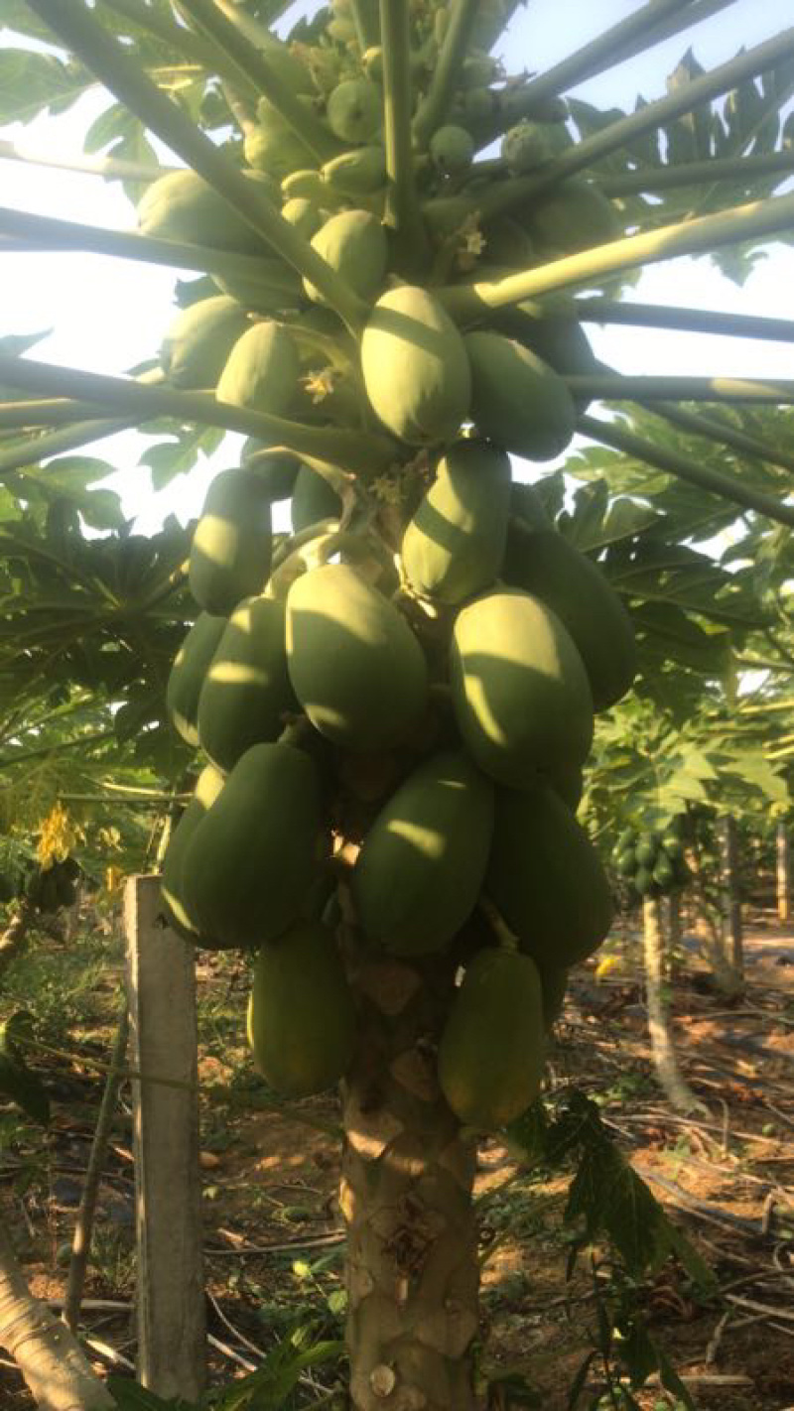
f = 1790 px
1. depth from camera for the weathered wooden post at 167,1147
Approximately 297.4 centimetres.
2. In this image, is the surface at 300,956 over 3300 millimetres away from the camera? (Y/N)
N
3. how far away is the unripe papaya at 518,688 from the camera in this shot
Around 201.5 centimetres.
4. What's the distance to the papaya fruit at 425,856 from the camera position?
202.6 centimetres, roughly.
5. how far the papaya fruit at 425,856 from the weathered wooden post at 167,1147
Around 117.7 centimetres, point to point.
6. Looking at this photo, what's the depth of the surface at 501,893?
214.5 centimetres.
